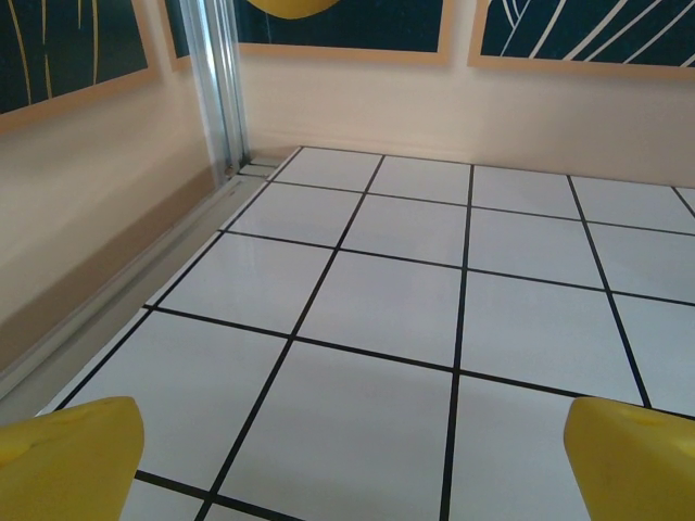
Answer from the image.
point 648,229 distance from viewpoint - 36.7 cm.
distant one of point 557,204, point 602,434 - Point 557,204.
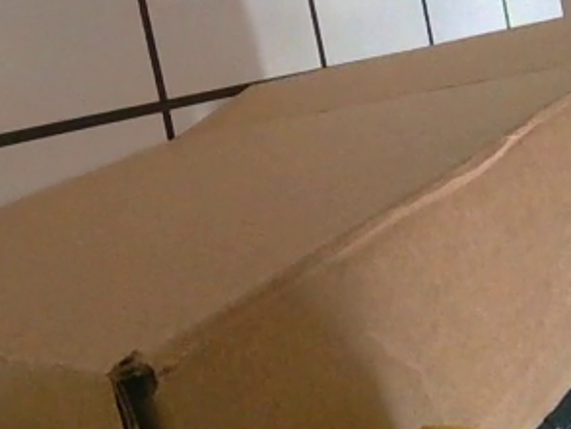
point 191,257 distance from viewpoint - 10.3 cm.
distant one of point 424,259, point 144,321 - Point 424,259.
